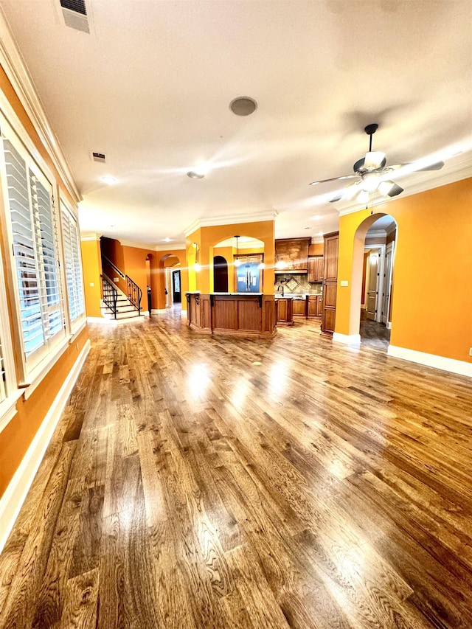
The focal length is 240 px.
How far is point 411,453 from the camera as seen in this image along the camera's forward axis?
1.87 meters

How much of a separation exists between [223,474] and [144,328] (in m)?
6.29

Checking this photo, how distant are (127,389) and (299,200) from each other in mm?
4562

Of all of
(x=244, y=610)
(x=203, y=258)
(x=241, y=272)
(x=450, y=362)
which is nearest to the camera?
(x=244, y=610)

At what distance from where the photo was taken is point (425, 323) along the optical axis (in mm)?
3869

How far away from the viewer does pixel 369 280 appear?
29.9 ft

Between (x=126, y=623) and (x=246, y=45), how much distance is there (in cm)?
316

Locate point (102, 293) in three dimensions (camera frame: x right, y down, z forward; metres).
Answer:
(-4.69, -0.75, 8.44)

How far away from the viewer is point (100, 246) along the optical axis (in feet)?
29.4

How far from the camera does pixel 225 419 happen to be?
7.63 ft

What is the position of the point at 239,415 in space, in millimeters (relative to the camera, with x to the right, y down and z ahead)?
(33, 1005, 2398)

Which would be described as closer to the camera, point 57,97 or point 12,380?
point 12,380

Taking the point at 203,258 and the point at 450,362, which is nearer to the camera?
the point at 450,362

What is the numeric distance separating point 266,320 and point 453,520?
4.71 m

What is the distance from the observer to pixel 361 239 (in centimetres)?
511

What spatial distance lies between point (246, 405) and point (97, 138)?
3.42m

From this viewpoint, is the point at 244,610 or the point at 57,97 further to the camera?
the point at 57,97

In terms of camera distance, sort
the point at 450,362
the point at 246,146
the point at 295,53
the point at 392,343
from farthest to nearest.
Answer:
the point at 392,343 > the point at 450,362 > the point at 246,146 > the point at 295,53

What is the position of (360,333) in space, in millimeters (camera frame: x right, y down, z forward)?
(3182, 491, 6172)

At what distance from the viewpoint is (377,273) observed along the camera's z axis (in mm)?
7902

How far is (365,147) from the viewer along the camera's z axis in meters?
2.93

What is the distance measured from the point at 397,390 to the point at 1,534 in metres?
3.62

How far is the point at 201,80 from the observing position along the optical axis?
1938 millimetres
